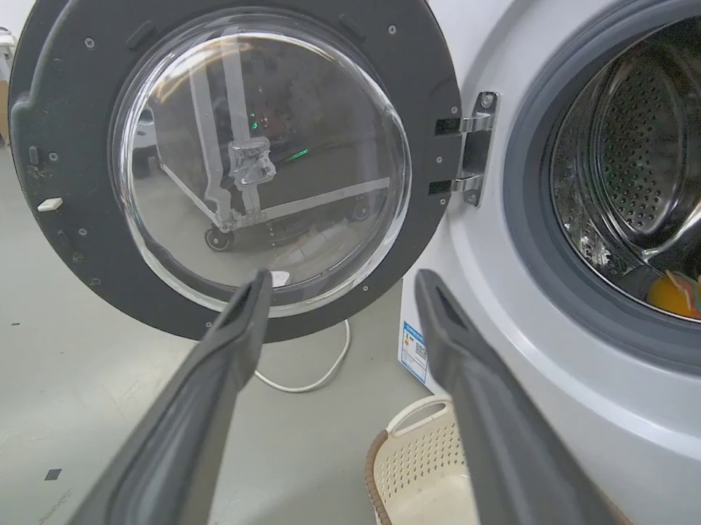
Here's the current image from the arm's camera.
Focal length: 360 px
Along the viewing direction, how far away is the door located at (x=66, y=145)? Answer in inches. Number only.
11.9
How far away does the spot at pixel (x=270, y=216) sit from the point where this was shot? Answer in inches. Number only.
14.0
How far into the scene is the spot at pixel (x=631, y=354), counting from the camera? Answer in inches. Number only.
14.8
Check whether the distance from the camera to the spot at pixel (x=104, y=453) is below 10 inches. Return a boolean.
false
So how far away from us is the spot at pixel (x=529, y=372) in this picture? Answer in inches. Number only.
18.5
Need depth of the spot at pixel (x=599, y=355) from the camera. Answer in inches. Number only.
15.9
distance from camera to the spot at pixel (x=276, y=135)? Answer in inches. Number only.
12.8
